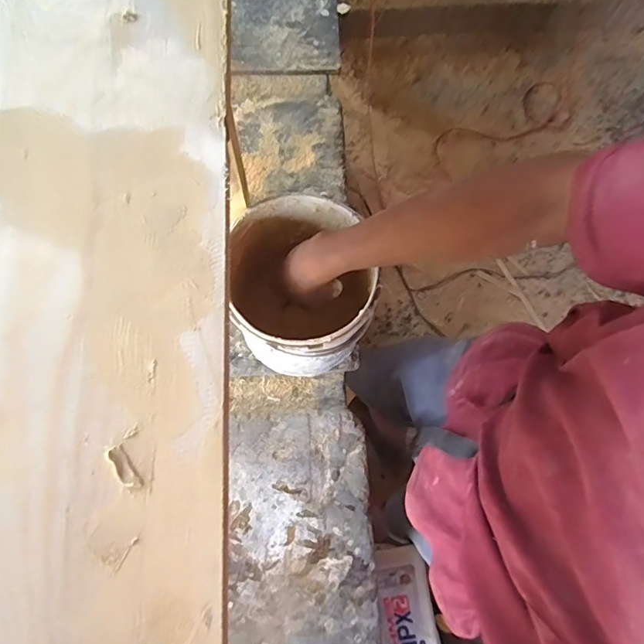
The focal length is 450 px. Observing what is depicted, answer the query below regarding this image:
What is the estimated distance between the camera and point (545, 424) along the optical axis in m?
0.33

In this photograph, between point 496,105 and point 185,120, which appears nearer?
point 185,120

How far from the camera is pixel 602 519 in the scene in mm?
252

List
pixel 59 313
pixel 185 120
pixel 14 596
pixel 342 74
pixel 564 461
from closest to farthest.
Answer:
pixel 14 596, pixel 59 313, pixel 185 120, pixel 564 461, pixel 342 74

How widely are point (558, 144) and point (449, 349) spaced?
56.20 inches

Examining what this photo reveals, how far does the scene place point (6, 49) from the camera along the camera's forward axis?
23.3 cm

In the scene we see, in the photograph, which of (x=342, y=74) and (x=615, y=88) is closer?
(x=342, y=74)

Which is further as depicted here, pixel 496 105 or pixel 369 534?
pixel 496 105

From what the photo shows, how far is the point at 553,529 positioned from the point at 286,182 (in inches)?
23.89

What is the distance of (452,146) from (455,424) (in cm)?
130.1

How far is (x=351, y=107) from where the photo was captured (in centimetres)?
150.1

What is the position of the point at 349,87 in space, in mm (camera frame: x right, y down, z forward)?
(90, -785, 1548)

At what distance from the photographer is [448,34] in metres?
1.61

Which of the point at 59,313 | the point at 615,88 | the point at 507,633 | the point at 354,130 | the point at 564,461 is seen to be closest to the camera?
the point at 59,313

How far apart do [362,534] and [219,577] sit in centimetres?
47.1

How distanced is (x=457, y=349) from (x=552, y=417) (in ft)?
1.09

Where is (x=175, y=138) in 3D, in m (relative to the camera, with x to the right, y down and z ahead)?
(-0.072, -0.089, 0.222)

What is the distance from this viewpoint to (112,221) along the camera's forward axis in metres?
0.21

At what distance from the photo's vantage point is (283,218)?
1.810ft

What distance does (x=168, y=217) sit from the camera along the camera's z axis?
211 mm

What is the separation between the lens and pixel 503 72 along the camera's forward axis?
170.4cm

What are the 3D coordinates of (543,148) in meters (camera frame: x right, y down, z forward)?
(0.816, -0.641, 1.716)

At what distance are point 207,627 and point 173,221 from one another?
17.0cm
